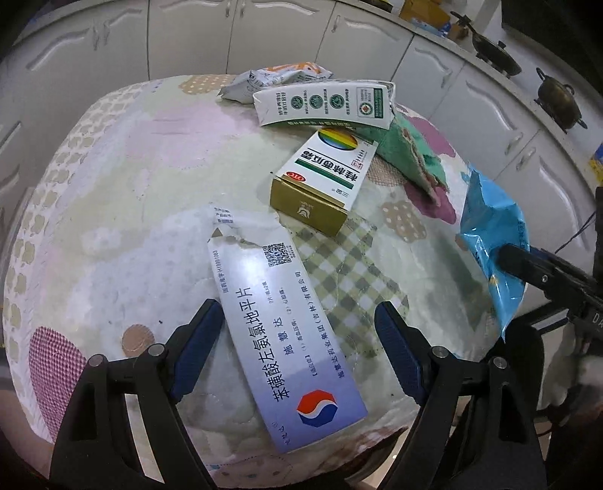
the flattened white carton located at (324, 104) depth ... 0.155 metres
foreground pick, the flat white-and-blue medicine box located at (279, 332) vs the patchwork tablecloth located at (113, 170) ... the flat white-and-blue medicine box
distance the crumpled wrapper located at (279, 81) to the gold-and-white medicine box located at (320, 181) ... 0.130 metres
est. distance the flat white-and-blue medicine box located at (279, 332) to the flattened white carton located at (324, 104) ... 0.162 metres
